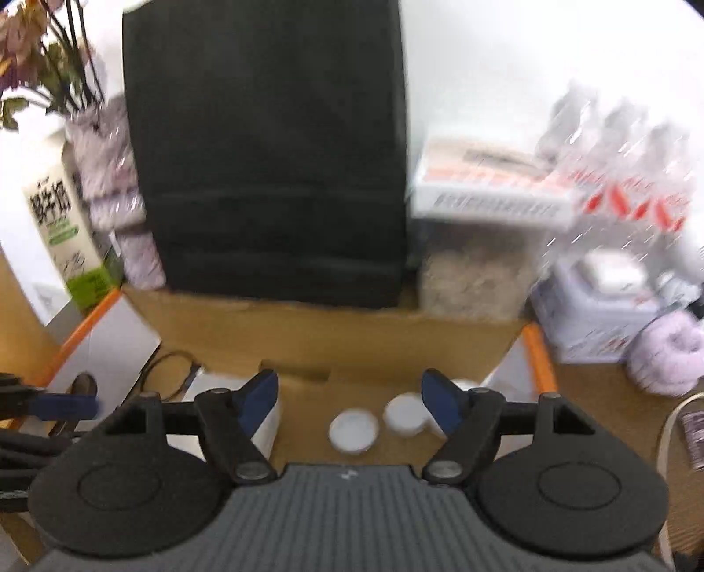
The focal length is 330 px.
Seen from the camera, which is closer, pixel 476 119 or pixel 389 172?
pixel 389 172

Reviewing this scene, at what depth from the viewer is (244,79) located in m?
0.188

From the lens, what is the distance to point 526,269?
0.769ft

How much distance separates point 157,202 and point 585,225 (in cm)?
40.8

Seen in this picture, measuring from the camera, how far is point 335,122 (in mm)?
196

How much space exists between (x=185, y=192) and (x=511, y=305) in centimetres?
30.3

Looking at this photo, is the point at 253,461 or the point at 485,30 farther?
the point at 485,30

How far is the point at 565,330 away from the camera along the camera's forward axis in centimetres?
23.0

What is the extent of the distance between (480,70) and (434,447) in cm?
31.5

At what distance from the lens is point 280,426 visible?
0.701ft

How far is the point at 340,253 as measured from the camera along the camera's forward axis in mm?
260

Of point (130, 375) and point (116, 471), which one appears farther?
point (130, 375)

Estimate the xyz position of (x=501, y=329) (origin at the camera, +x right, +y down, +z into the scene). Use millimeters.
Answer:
(93, 21, 190)

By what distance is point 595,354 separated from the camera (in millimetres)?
228

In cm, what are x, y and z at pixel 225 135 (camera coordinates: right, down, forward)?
(-9.9, -12.4, 21.9)

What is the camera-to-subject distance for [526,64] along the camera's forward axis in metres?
0.214

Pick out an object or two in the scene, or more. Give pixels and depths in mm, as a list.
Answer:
- white cap (353, 430): 201 mm

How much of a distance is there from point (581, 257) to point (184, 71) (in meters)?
0.358
